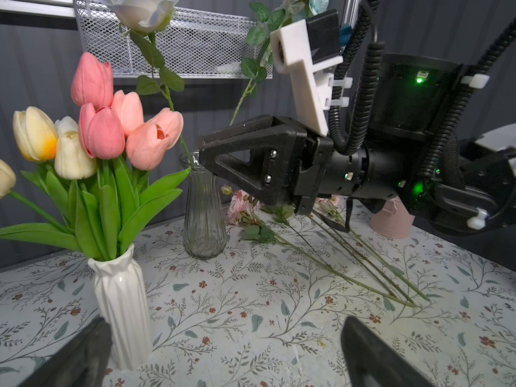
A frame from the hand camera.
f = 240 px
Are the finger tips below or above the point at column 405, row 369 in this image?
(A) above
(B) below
A
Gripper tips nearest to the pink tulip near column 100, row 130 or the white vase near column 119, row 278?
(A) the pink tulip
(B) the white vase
A
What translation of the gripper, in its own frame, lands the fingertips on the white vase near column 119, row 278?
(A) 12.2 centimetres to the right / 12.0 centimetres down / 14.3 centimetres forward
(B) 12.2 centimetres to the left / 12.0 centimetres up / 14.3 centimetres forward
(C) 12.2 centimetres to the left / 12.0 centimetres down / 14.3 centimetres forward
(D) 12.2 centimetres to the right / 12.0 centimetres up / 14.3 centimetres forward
C
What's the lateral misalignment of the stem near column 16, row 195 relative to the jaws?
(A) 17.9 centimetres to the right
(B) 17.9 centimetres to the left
B
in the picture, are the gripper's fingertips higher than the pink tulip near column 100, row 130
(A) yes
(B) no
B
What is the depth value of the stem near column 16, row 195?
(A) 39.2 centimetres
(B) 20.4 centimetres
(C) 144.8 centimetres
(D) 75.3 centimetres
B
